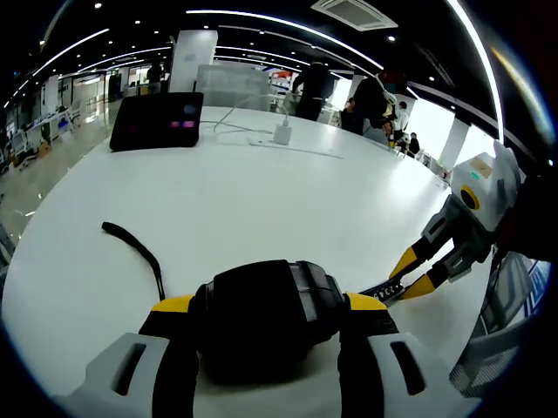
Give the depth of the case at pixel 266,319 relative to the camera.
1: 30.4 centimetres
2: 7.2 centimetres
3: 62.5 centimetres
4: 14.8 centimetres
2

What is the distance between the camera and the surface at 169,70?
1: 625.6 centimetres
2: 312.3 centimetres
3: 155.9 centimetres
4: 1253.3 centimetres
2

Depth-wise, which is further back, the surface at 309,56 or the surface at 348,262?
1: the surface at 309,56
2: the surface at 348,262
1

So how far away from us is the surface at 208,159 in this picture?
1: 17.3 centimetres
2: 64.9 centimetres
3: 33.5 centimetres
3

